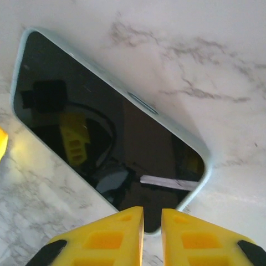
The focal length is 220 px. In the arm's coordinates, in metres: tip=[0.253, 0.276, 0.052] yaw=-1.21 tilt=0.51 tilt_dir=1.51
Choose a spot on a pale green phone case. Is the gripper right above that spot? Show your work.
Pale green phone case: at (142, 103)
Spot straight below the gripper: (182, 185)
Error right in the picture ~ -0.027 m
Error up in the picture ~ 0.045 m
Picture right, in the arm's axes = (cos(yaw), sin(yaw)) = (cos(-1.21), sin(-1.21)) = (0.353, -0.936)
Picture up, in the arm's axes = (-sin(yaw), cos(yaw)) = (0.936, 0.353)
Move = error right * picture right + error up * picture up = -0.027 * (0.353, -0.936) + 0.045 * (0.936, 0.353) = (0.033, 0.041) m
Target = tip + move = (0.253, 0.276) + (0.033, 0.041) = (0.286, 0.317) m
Distance to move = sqrt(0.033**2 + 0.041**2) = 0.053 m
Lined up (within 0.02 m)? 0.053 >= 0.02, so no
